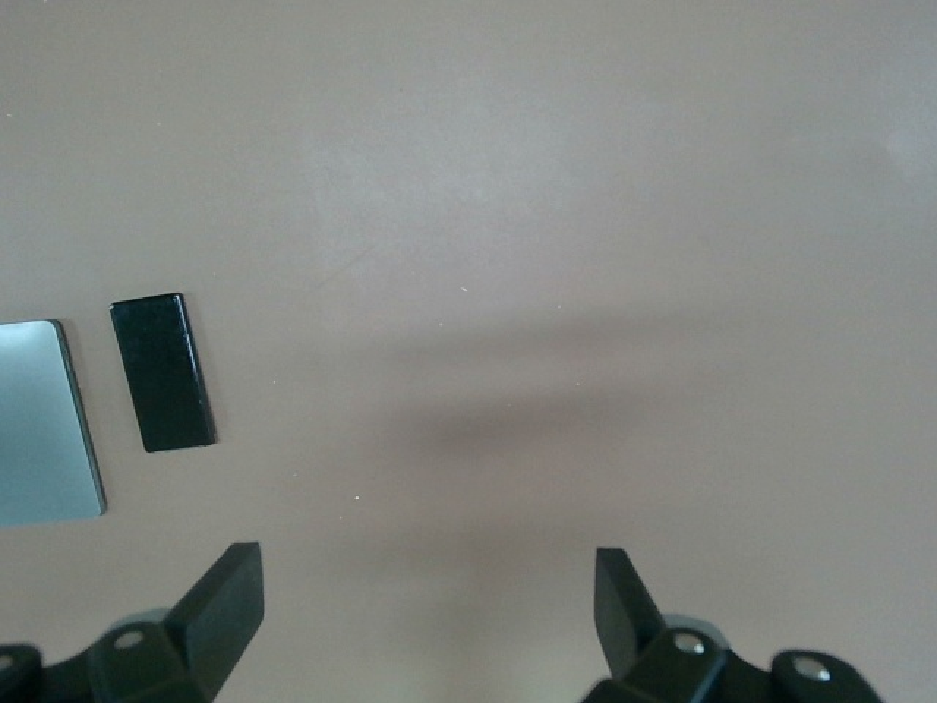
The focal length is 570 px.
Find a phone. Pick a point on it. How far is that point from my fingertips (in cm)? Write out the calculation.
Where the fingertips would meet: pixel (434, 560), depth ≈ 16.4 cm
Phone: pixel (151, 325), depth ≈ 56.4 cm
Ahead = object depth − fingertip depth = 56.4 − 16.4 = 40.0 cm
Right of the fingertips ≈ -31.1 cm
Down from the fingertips ≈ -8.8 cm
Total distance = √(ahead² + right² + down²) = √(40.0² + (-31.1)² + (-8.8)²) = 51.4 cm
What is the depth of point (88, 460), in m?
0.590
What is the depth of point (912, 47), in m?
0.513
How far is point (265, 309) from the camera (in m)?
0.564
